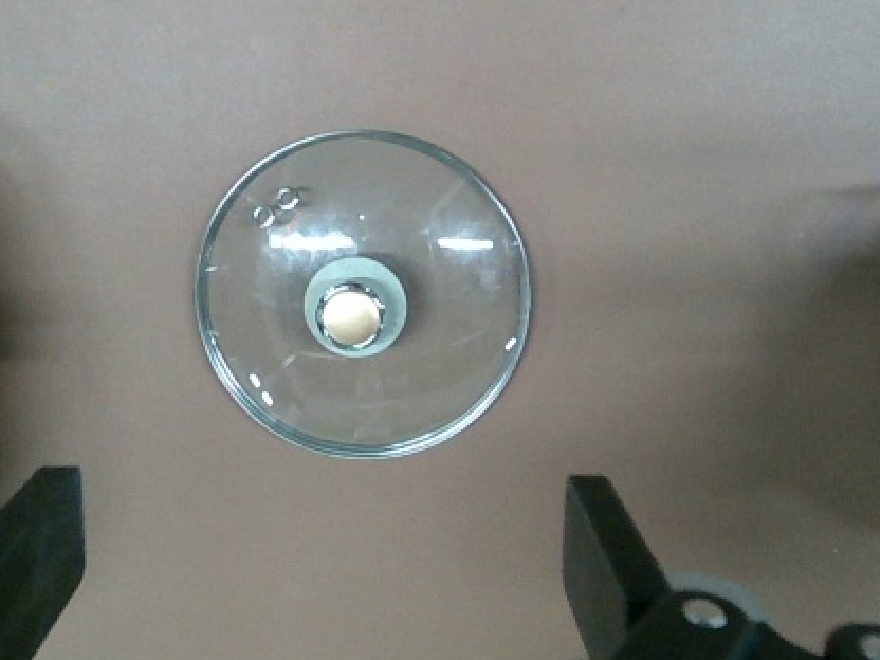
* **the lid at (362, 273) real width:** 0.242 metres.
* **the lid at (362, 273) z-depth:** 0.562 metres.
